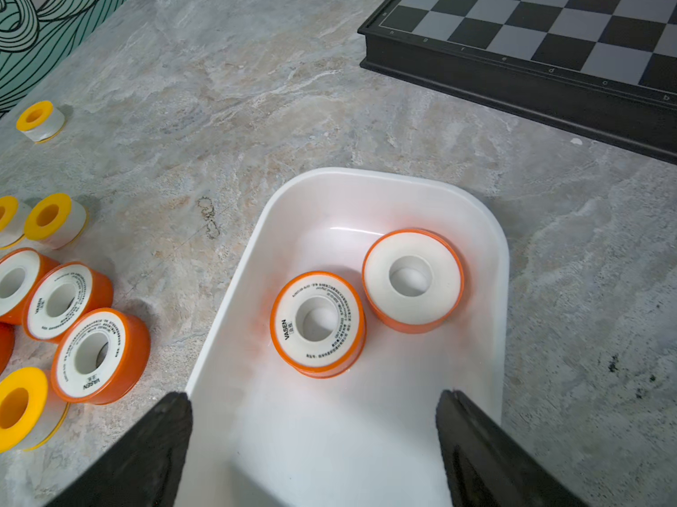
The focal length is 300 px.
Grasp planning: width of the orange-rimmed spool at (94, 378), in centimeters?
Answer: It measures about 7.8 centimeters.
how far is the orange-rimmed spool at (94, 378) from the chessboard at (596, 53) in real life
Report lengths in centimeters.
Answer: 49.5 centimeters or so.
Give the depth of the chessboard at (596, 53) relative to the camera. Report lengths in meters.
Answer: The chessboard at (596, 53) sits about 0.262 meters away.
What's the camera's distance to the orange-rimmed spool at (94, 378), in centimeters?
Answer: I'd estimate 23.9 centimeters.
